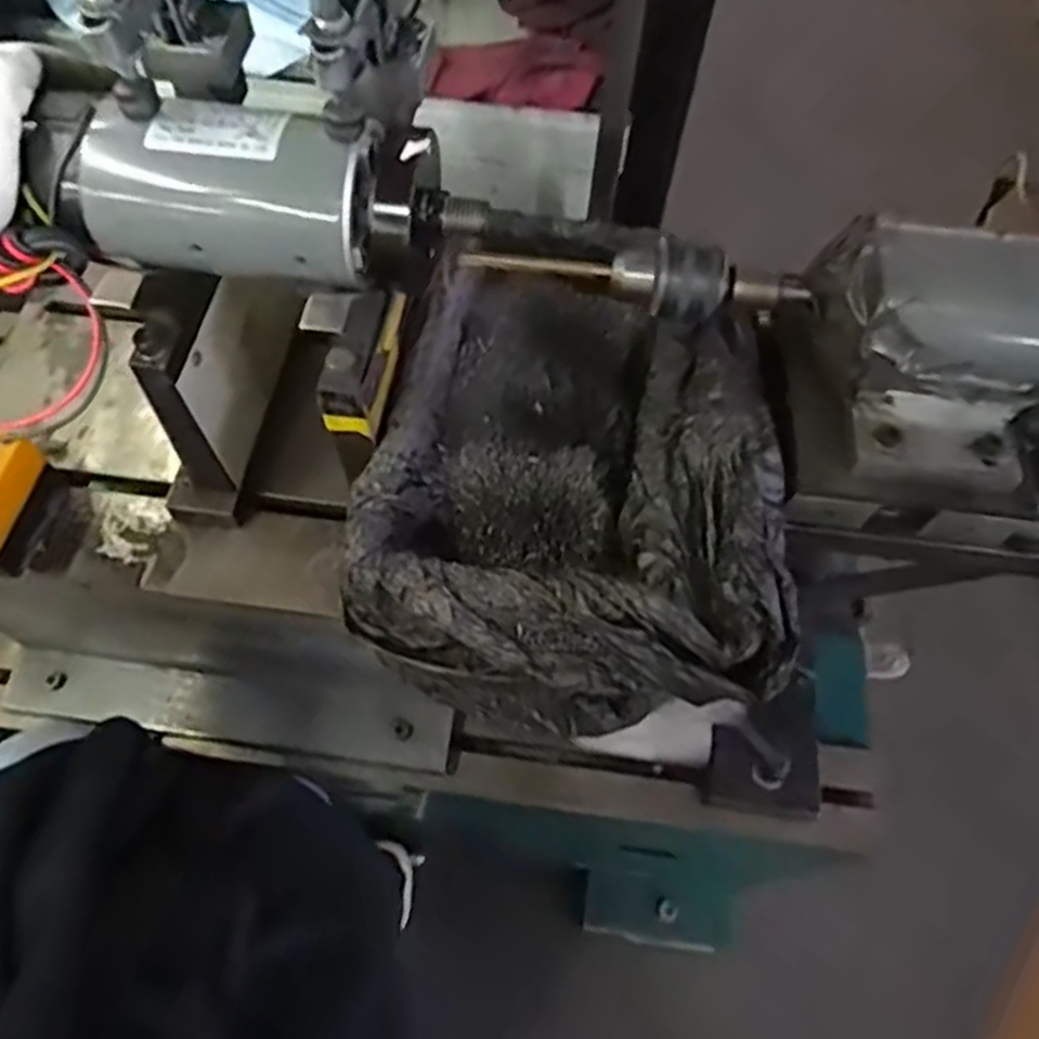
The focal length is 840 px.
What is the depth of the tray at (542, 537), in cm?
48.8
